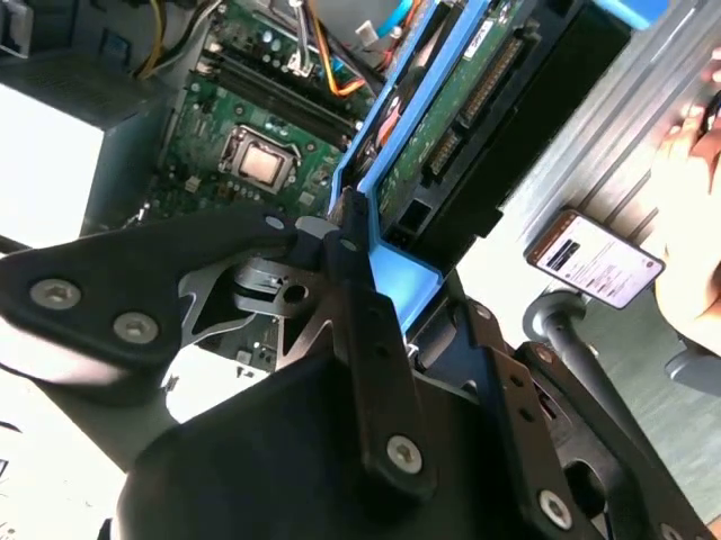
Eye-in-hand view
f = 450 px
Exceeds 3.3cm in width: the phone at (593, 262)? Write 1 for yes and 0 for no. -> 1
